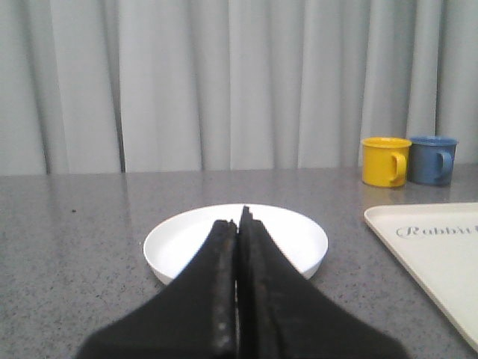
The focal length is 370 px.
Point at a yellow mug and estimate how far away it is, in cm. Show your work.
Position in the image: (385, 153)
Edge pixels: (363, 161), (407, 161)
Size in pixels = 407 − 363 = 44 px
Real size ≈ 6.9 cm
Distance from the camera = focal length × real size / size in pixels = 370 × 6.9 / 44 = 58.0 cm
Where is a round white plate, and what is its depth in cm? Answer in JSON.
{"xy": [172, 244], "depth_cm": 39.7}
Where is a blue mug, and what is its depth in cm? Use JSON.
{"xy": [432, 152], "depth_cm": 57.7}
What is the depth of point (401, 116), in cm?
71.2
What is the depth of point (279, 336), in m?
0.062
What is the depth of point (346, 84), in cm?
70.3
